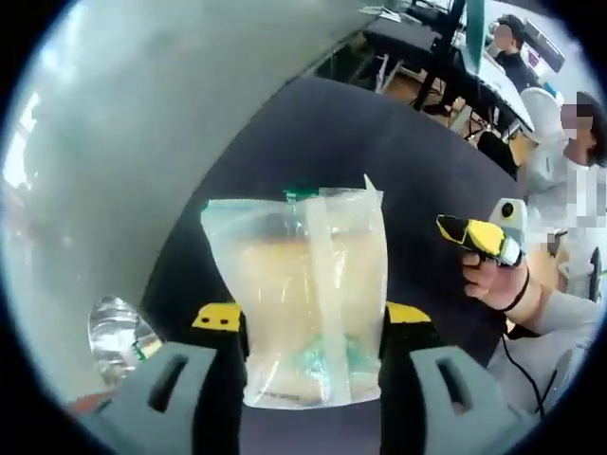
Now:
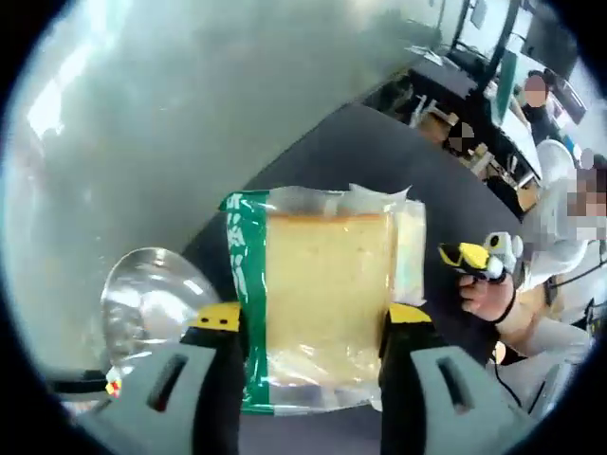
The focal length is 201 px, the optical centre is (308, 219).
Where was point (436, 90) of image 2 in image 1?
[399, 48]
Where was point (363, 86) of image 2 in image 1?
[311, 57]
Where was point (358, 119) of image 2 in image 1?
[308, 94]
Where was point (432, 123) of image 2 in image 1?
[401, 84]
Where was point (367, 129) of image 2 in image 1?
[318, 102]
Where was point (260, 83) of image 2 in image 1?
[169, 89]
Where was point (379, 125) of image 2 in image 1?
[333, 95]
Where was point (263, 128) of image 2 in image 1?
[191, 134]
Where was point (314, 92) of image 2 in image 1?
[246, 76]
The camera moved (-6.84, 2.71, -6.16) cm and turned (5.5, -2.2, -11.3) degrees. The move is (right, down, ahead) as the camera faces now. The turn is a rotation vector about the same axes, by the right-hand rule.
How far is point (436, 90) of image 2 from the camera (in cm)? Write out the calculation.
In image 1: (399, 48)
Lens distortion: too large to triangulate
Depth by eye ~ 65.1 cm
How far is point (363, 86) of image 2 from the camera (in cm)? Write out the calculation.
In image 1: (311, 57)
Lens distortion: too large to triangulate
Depth by eye ~ 54.5 cm
